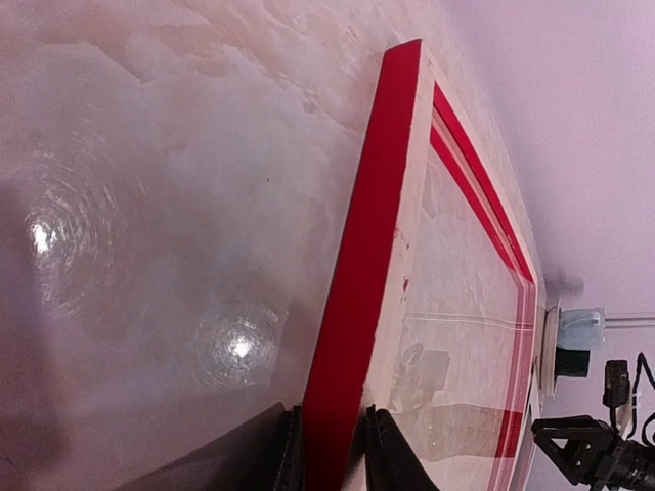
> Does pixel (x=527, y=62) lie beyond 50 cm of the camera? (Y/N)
N
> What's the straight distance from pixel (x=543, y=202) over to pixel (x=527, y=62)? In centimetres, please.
23.7 cm
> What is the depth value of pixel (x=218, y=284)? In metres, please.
0.084 m
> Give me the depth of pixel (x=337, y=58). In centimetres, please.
12.6 cm
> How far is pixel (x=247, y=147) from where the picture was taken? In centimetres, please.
9.3 cm
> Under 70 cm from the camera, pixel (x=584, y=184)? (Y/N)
Y
